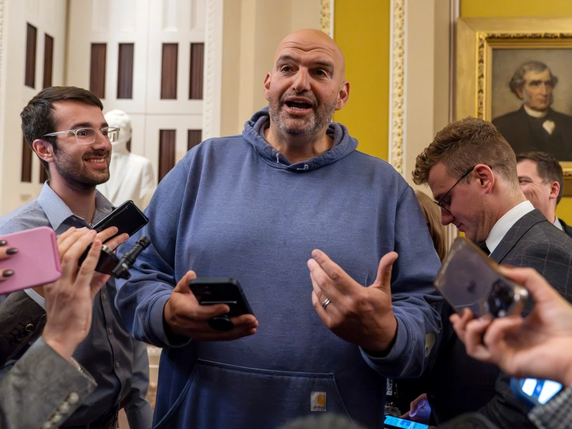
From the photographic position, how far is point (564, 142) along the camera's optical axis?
529 cm

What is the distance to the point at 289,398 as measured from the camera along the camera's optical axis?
175cm

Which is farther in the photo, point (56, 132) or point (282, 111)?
point (56, 132)

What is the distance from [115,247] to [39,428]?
0.53 metres

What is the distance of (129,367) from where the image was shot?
2374 millimetres

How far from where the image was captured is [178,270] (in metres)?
1.90

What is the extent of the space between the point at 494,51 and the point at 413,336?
4339 mm

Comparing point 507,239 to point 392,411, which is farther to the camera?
point 392,411

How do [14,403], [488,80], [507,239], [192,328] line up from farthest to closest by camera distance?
[488,80]
[507,239]
[192,328]
[14,403]

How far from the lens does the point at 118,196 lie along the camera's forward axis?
204 inches

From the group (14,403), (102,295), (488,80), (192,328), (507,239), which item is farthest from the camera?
(488,80)

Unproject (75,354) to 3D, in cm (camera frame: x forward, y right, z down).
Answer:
(221, -73, 48)

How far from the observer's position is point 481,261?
1122 mm

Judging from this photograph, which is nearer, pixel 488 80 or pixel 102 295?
pixel 102 295

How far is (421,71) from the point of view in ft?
17.4

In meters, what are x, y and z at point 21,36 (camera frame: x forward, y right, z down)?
(5.37, -2.21, -1.49)

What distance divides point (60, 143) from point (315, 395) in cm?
159

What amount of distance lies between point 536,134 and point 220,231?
418 cm

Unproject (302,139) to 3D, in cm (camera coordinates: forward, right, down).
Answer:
(200, 5, -23)

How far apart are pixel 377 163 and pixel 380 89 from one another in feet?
11.5

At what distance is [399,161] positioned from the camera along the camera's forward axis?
5283mm

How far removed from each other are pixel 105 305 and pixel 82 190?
0.53 meters

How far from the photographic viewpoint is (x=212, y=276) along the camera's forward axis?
1.84m
